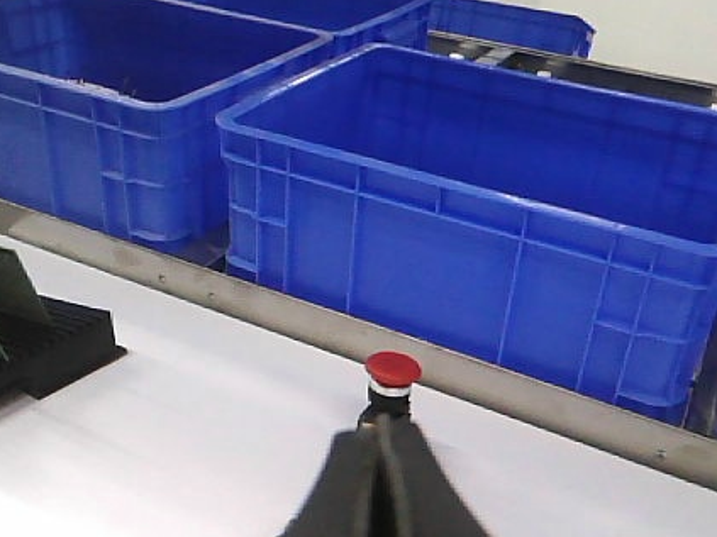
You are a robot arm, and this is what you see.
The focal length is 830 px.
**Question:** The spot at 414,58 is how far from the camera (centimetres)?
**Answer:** 92.0

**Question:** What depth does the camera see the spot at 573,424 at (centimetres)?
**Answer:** 65.3

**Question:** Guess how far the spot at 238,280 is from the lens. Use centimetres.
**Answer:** 75.4

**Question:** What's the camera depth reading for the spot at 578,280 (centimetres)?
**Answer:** 61.0

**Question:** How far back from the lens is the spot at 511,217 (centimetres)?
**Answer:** 61.2

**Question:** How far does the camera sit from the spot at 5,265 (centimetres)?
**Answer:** 60.7

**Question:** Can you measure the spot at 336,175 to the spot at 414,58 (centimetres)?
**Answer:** 30.9

